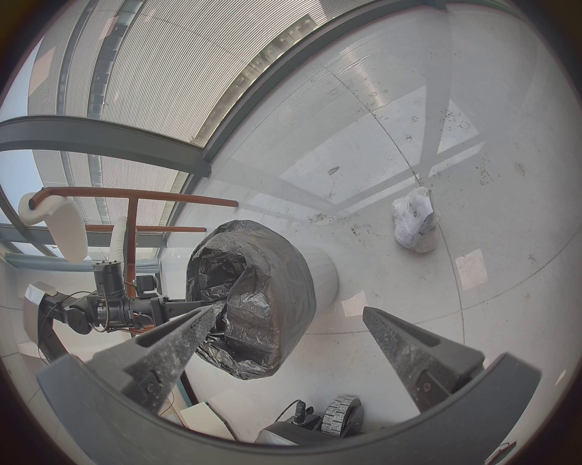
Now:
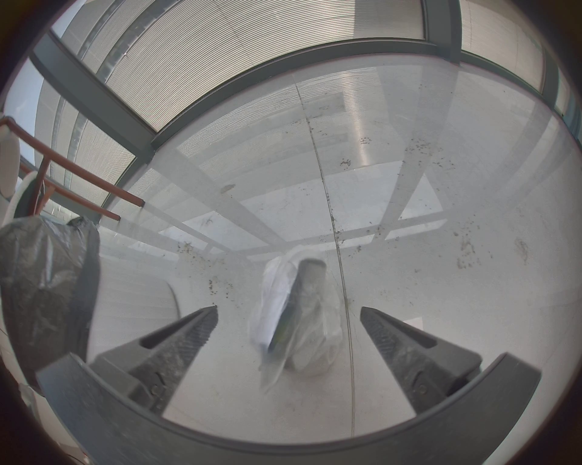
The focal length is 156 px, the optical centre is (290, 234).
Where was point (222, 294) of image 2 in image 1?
[365, 232]
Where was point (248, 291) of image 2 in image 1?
[382, 224]
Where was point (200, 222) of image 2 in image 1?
[322, 197]
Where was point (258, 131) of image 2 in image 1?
[331, 123]
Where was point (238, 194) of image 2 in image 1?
[346, 172]
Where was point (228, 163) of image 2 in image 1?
[321, 153]
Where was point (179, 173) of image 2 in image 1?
[268, 172]
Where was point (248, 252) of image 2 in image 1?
[372, 203]
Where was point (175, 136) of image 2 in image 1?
[227, 146]
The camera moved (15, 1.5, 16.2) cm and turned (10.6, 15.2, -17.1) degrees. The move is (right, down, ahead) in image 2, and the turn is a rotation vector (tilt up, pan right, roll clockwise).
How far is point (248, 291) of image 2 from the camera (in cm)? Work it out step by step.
Match in image 1: (382, 224)
Lens distortion: too large to triangulate
Depth by eye ~ 17.8 cm
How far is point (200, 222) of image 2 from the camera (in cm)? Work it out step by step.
Match in image 1: (322, 197)
Lens distortion: too large to triangulate
Depth by eye ~ 25.6 cm
